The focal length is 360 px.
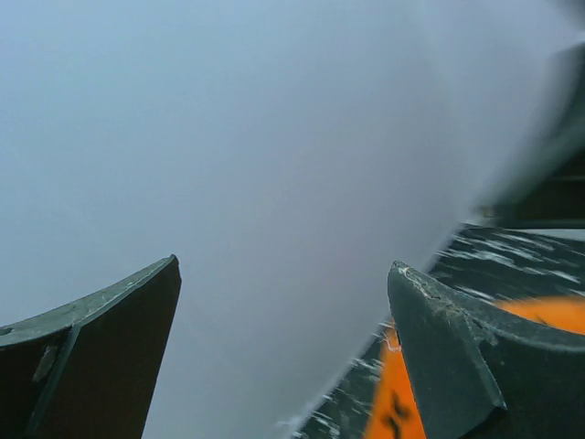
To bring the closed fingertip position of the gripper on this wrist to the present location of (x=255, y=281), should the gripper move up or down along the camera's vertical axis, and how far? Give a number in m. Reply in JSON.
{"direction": "down", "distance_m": 0.102}

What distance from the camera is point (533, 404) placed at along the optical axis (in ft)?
0.199

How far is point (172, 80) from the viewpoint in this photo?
23.37 inches

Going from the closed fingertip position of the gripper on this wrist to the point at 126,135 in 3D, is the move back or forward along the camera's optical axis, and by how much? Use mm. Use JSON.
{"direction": "forward", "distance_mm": 424}

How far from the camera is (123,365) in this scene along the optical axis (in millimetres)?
98

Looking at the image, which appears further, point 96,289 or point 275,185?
point 275,185

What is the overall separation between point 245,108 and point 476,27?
1.676 feet

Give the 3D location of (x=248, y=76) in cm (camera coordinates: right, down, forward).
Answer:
(-6.9, -26.7, 65.7)

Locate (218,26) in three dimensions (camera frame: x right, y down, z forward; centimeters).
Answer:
(-11.7, -33.8, 61.4)

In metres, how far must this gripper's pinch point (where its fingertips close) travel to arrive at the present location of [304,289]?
0.660

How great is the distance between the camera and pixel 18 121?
0.500m

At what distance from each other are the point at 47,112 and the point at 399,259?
80.6 cm

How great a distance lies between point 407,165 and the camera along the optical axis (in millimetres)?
893

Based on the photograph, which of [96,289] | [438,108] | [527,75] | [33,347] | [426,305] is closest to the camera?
[33,347]

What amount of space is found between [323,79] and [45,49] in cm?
48.2

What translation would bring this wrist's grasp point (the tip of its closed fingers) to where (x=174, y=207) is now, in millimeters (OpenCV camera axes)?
(-195, -45, 480)

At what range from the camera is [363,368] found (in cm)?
84.0

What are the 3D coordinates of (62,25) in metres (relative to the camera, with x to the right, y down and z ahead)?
(-0.320, -0.281, 0.506)

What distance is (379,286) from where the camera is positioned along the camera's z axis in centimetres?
90.5

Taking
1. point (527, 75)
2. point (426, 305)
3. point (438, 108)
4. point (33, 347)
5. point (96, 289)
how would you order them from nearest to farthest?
point (33, 347) → point (426, 305) → point (96, 289) → point (527, 75) → point (438, 108)

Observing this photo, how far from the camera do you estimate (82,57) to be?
20.66 inches

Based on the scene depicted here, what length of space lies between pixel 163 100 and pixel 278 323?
0.494m

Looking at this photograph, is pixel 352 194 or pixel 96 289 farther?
pixel 352 194

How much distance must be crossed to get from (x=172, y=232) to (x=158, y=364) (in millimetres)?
533

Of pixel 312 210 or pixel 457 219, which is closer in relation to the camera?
pixel 312 210

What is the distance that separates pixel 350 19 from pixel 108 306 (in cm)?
81.2

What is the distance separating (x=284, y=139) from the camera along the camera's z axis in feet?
2.351
